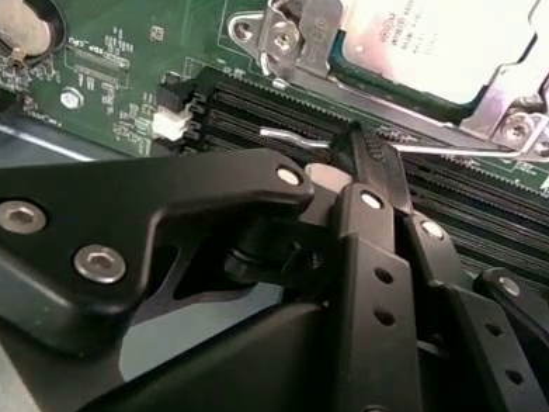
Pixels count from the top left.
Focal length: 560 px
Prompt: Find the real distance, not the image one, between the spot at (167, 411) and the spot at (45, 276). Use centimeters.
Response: 2.2 cm.

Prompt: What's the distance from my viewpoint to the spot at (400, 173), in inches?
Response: 5.7 in.

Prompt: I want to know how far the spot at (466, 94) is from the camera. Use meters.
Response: 0.147 m.

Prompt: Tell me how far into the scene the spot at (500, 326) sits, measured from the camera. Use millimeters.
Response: 95 mm.

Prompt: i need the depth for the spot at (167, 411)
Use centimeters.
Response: 6.6 cm.

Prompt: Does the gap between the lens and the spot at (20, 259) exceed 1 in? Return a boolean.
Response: True

